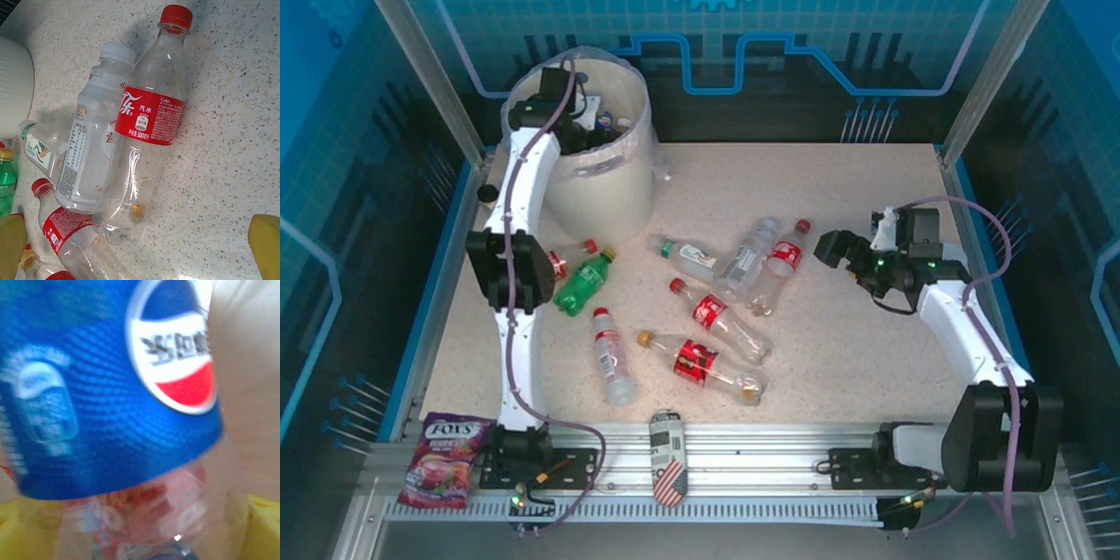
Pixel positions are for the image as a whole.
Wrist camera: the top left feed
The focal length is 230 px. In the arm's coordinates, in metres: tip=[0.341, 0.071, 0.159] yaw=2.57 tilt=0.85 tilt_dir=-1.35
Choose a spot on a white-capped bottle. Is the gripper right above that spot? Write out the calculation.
White-capped bottle: at (91, 140)
Spot straight below the gripper: (239, 191)
Error right in the image ≈ -0.135 m
Error up in the image ≈ 0.052 m
Image right, in the arm's axes = (cos(yaw), sin(yaw)) = (cos(2.57), sin(2.57)) = (-0.841, 0.541)
Image up, in the arm's axes = (-sin(yaw), cos(yaw)) = (-0.541, -0.841)
Move = error right × image right + error up × image up = -0.135 × (-0.841, 0.541) + 0.052 × (-0.541, -0.841) = (0.085, -0.117) m
Goal = tip + move = (0.341, 0.071) + (0.085, -0.117) = (0.426, -0.046) m
Distance to move = √(0.085² + (-0.117)²) = 0.145 m
Lined up (within 0.02 m)? 0.145 ≥ 0.02, so no
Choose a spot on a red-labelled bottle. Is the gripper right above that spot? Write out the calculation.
Red-labelled bottle: at (147, 117)
Spot straight below the gripper: (239, 191)
Error right in the image ≈ -0.059 m
Error up in the image ≈ 0.068 m
Image right, in the arm's axes = (cos(yaw), sin(yaw)) = (cos(2.57), sin(2.57)) = (-0.841, 0.541)
Image up, in the arm's axes = (-sin(yaw), cos(yaw)) = (-0.541, -0.841)
Move = error right × image right + error up × image up = -0.059 × (-0.841, 0.541) + 0.068 × (-0.541, -0.841) = (0.013, -0.089) m
Goal = tip + move = (0.341, 0.071) + (0.013, -0.089) = (0.354, -0.018) m
Distance to move = √(0.013² + (-0.089)²) = 0.090 m
Lined up (within 0.02 m)? 0.090 ≥ 0.02, so no
